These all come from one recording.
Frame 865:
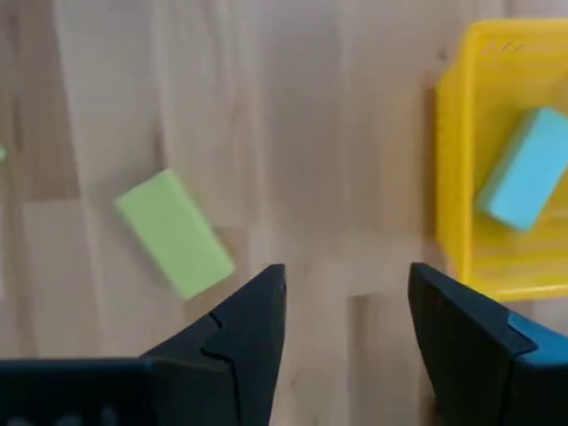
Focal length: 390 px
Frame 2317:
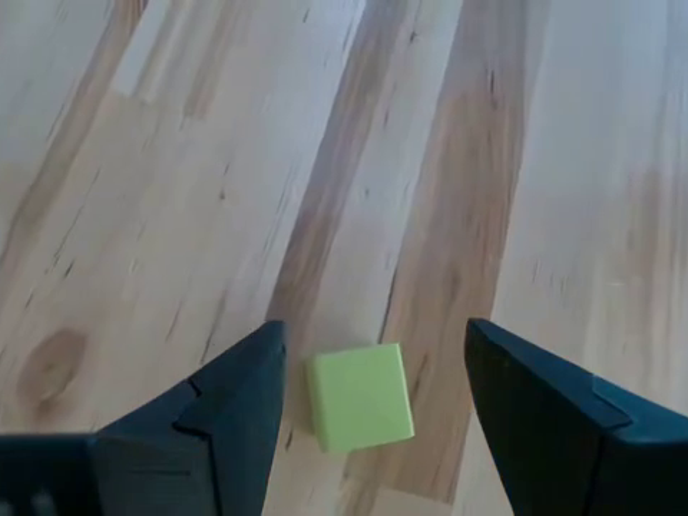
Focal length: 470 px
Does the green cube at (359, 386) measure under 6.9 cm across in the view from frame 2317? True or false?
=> True.
